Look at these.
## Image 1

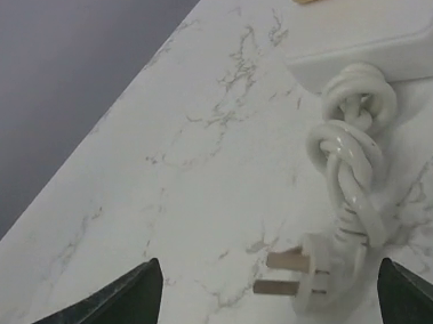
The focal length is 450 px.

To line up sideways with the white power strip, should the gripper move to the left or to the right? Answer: right
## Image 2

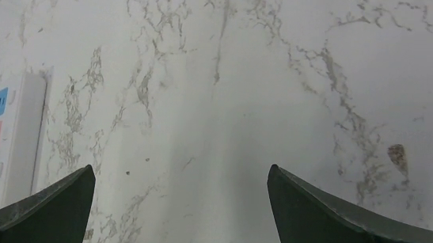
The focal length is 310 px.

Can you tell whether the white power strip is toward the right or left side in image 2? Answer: left
